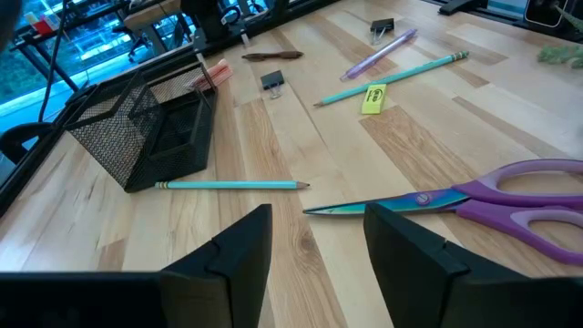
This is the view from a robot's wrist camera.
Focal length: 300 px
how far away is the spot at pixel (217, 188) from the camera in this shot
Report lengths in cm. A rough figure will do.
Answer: 31
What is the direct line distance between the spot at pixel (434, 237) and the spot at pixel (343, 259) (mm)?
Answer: 140
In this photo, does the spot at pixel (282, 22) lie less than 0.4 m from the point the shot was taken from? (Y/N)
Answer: N
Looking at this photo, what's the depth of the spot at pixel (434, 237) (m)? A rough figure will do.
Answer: 0.08
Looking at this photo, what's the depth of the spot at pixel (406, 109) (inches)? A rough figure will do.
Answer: 12
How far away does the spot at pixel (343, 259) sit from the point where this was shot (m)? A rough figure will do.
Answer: 0.21
